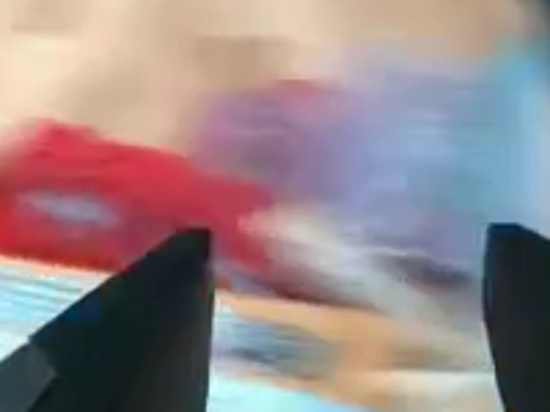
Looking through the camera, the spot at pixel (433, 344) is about 9.3 in away.
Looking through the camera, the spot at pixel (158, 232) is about 10.6 in away.
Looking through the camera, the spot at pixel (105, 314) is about 3.2 in away.
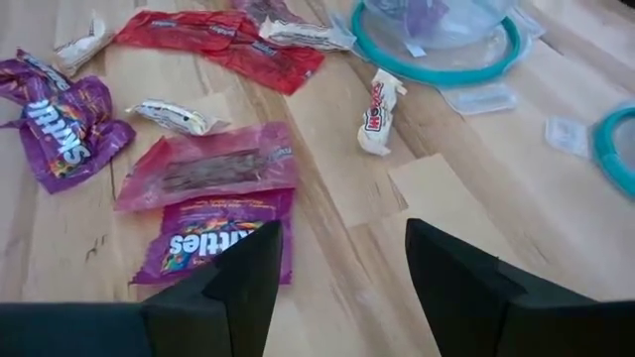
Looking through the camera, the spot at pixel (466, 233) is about 7.6 in away.
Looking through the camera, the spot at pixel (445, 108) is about 10.1 in away.
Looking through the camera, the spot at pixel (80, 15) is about 12.7 in away.
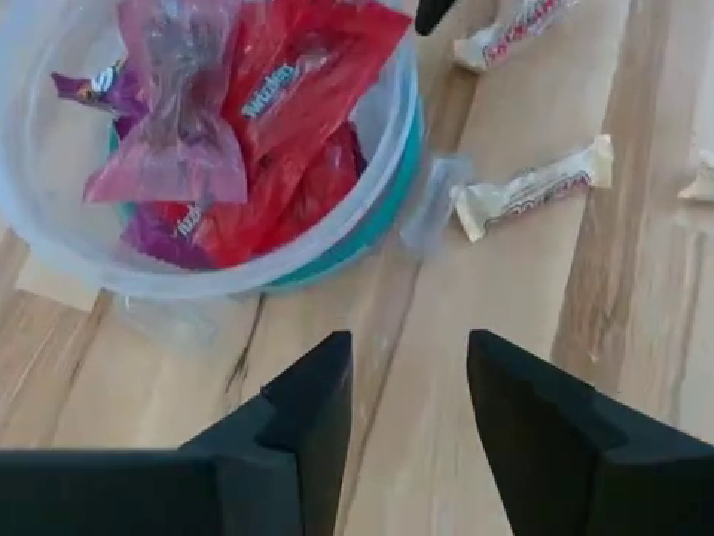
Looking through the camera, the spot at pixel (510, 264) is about 9.8 in away.
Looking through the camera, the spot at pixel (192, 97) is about 7.5 in away.
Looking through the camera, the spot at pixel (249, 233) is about 7.6 in away.
